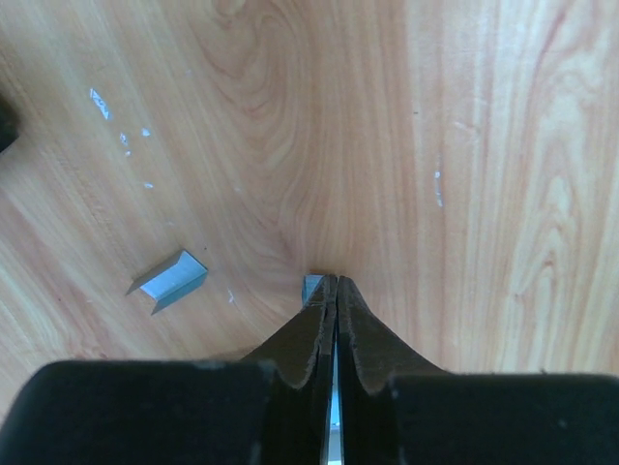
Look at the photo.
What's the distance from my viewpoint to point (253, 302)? Maybe 17 cm.
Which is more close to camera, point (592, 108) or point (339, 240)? The closer one is point (592, 108).
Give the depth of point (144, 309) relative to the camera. It's roughly 17 cm from the lens.
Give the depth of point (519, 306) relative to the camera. That's 15 cm.
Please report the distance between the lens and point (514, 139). The camera is 12 cm from point (514, 139).
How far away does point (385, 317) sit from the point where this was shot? Its depth is about 16 cm.
